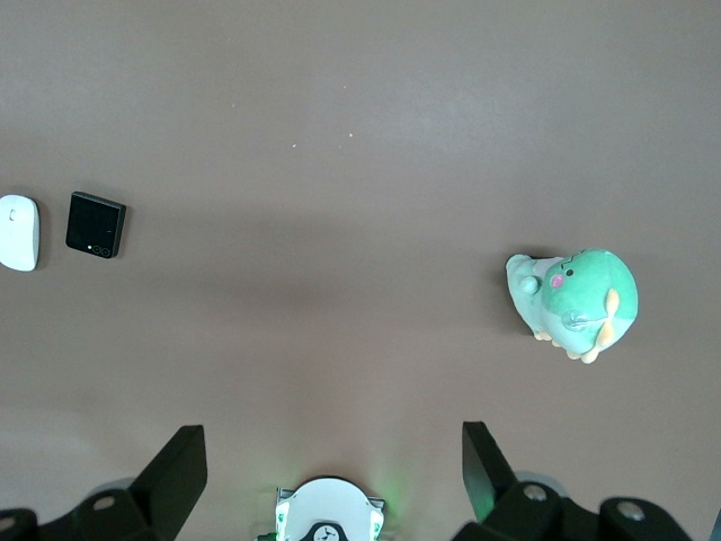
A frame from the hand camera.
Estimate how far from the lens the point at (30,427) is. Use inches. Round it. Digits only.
29
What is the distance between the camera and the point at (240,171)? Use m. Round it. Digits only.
0.62
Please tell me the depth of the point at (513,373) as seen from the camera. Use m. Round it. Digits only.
0.69
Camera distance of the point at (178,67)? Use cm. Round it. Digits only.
59
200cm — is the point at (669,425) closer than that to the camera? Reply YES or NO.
YES
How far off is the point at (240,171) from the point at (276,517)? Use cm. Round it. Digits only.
59
